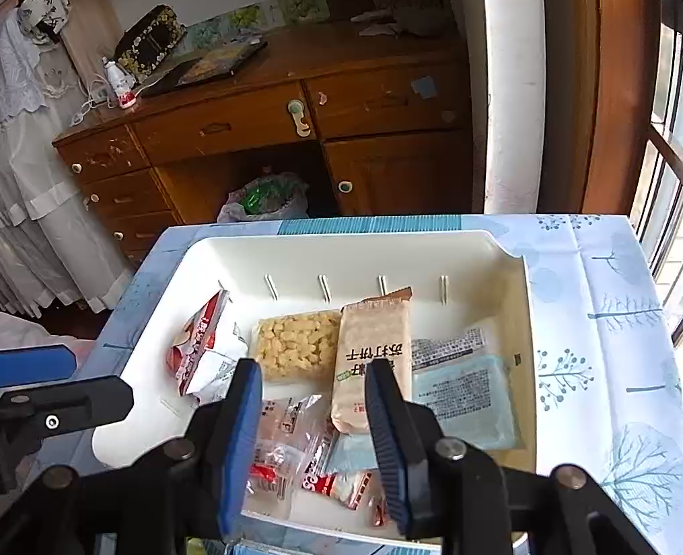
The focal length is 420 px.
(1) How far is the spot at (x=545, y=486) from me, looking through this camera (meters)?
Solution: 0.073 meters
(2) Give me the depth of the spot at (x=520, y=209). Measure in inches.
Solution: 27.6 inches
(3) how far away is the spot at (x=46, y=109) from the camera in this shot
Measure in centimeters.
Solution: 100.6 centimeters
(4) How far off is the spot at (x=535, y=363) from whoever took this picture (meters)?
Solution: 0.237 meters
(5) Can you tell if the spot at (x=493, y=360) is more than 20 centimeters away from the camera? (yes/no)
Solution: yes
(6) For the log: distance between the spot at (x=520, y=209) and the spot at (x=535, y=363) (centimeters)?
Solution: 53.8 centimeters
